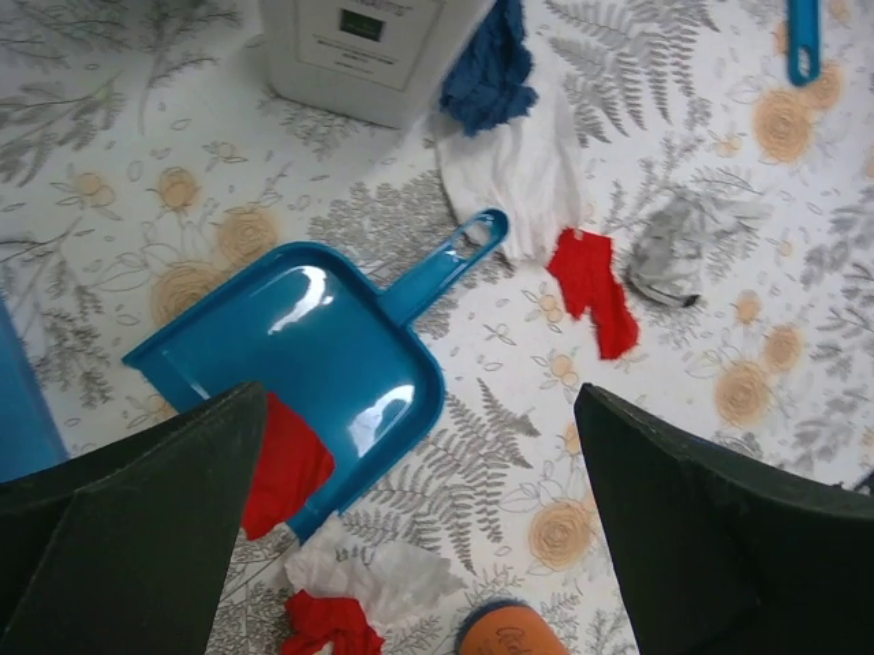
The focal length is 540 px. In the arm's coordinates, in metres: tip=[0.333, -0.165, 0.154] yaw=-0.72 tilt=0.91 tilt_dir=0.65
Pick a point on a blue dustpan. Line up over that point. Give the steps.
Blue dustpan: at (302, 326)
Going straight down, the gripper lands at: (359, 369)
Gap right in the picture ≈ -0.030 m
Gap up in the picture ≈ 0.022 m
Picture right, in the arm's axes = (cos(yaw), sin(yaw)) = (cos(-0.72), sin(-0.72)) = (0.752, -0.659)
Picture up, in the arm's axes = (-sin(yaw), cos(yaw)) = (0.659, 0.752)
Move = gap right × picture right + gap up × picture up = -0.030 × (0.752, -0.659) + 0.022 × (0.659, 0.752) = (-0.008, 0.036) m
Target = tip + move = (0.333, -0.165) + (-0.008, 0.036) = (0.325, -0.129) m
Length of the move = √((-0.008)² + 0.036²) = 0.037 m
Lined up already (within 0.02 m)? 0.037 ≥ 0.02, so no
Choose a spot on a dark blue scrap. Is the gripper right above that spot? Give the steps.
Dark blue scrap: at (486, 94)
Going straight down, the gripper lands at: (359, 369)
Gap right in the picture ≈ 0.056 m
Gap up in the picture ≈ 0.136 m
Picture right, in the arm's axes = (cos(yaw), sin(yaw)) = (cos(-0.72), sin(-0.72)) = (0.752, -0.659)
Picture up, in the arm's axes = (-sin(yaw), cos(yaw)) = (0.659, 0.752)
Move = gap right × picture right + gap up × picture up = 0.056 × (0.752, -0.659) + 0.136 × (0.659, 0.752) = (0.132, 0.065) m
Target = tip + move = (0.333, -0.165) + (0.132, 0.065) = (0.465, -0.100) m
Length of the move = √(0.132² + 0.065²) = 0.147 m
Lined up (within 0.02 m)? 0.147 ≥ 0.02, so no
